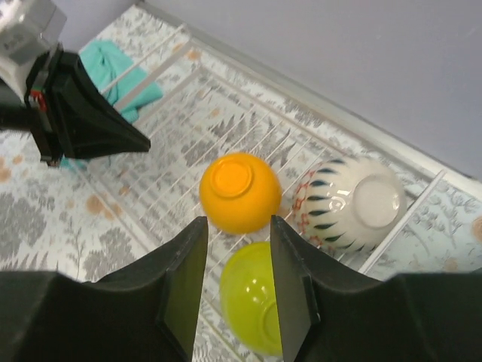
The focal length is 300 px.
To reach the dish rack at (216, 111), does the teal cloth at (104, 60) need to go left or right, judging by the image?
right
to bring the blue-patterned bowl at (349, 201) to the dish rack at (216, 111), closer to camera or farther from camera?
farther
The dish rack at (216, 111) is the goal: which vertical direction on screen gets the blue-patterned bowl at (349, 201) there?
up
